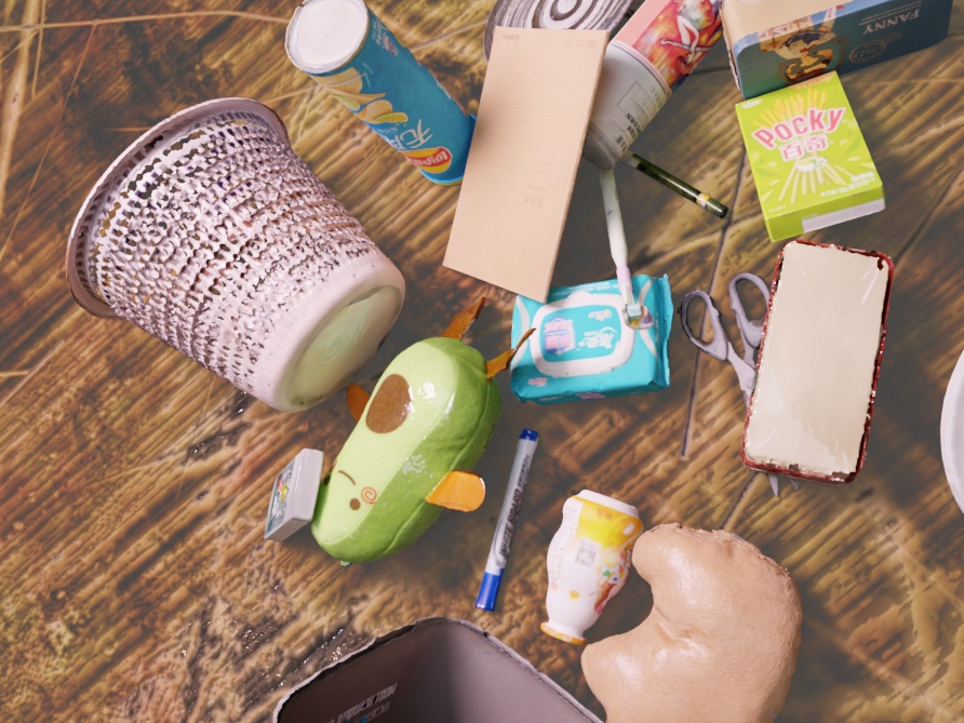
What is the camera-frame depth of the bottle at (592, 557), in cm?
74.0
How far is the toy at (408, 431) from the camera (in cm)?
78.0
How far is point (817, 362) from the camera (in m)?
0.675
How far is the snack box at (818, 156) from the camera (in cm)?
75.6
